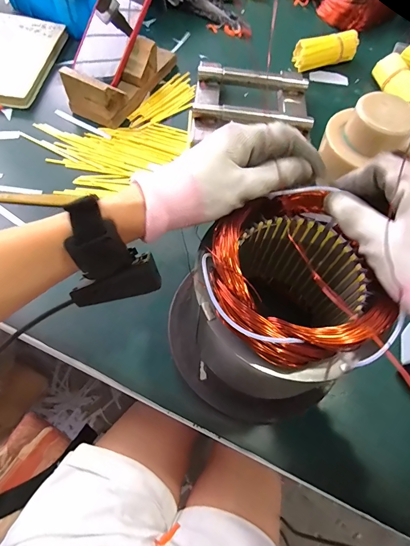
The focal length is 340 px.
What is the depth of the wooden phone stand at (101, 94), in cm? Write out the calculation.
Opposite edges: (69, 105), (175, 61)
Real span ≈ 18.6 cm
Apparent span = sqrt((175 - 69)^2 + (105 - 61)^2) = 115 px
Depth = focal length * real span / apparent span = 340 * 18.6 / 115 = 55.0 cm
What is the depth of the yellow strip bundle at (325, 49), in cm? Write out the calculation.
Opposite edges: (291, 58), (359, 41)
Real span ≈ 12.9 cm
Apparent span = sqrt((359 - 291)^2 + (58 - 41)^2) = 70 px
Depth = focal length * real span / apparent span = 340 * 12.9 / 70 = 62.7 cm
